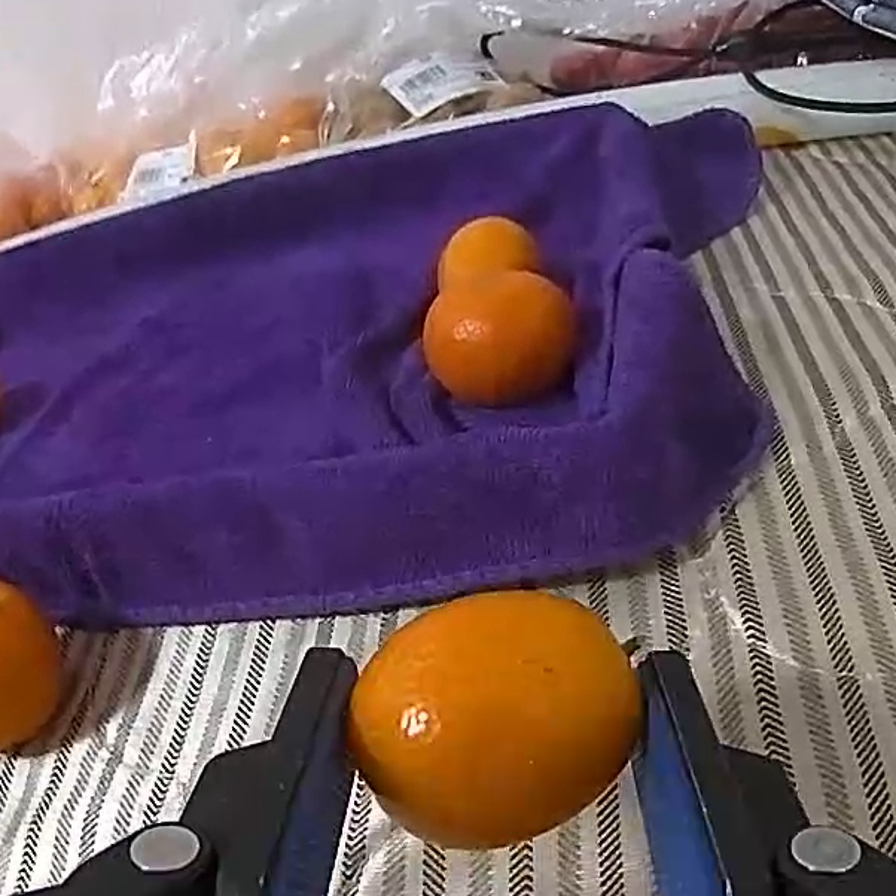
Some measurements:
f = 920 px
Query: How long would a straight line from the orange at (496,716) to the purple towel at (232,433) be, in mm? Digits only.
Result: 195
Query: What gripper opening do I need for the orange at (496,716), in mm? Digits only.
Result: 34
Query: which one is more distant the purple towel or the orange at (496,716)
Result: purple towel
